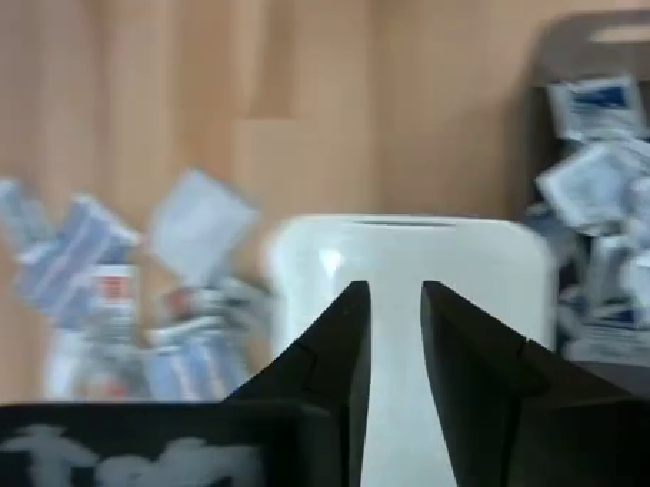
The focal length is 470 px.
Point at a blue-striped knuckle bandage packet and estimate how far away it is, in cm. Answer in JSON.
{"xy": [96, 242], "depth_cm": 31.6}
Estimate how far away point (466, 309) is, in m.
0.091
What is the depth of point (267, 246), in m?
0.310
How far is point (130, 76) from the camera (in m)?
0.323
